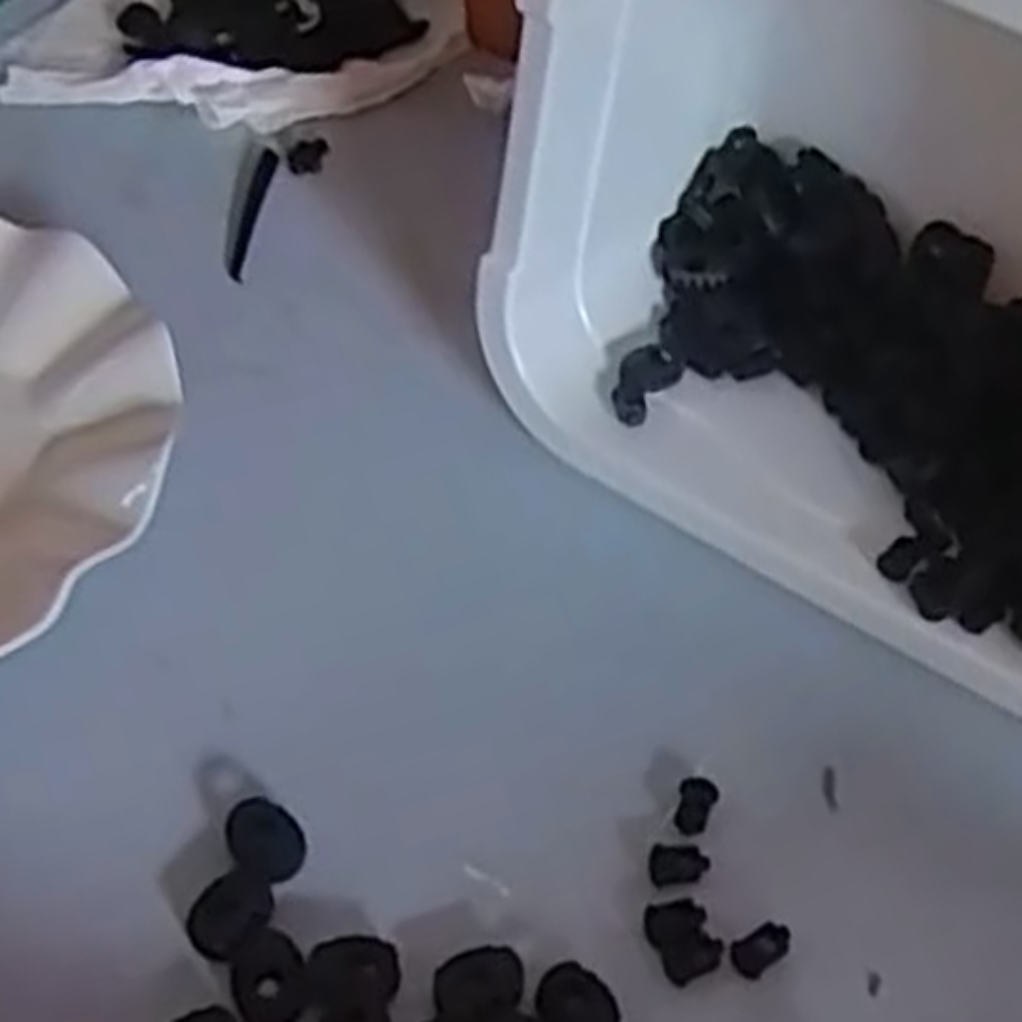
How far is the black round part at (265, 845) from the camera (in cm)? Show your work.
Opposite edges: (266, 797), (267, 883)
Real size ~ 2.2 cm
Size in pixels = sqrt((267 - 266)**2 + (883 - 797)**2) = 86 px
Focal length ~ 1460 px
Distance = focal length * real size / size in pixels = 1460 * 2.2 / 86 = 37.3 cm
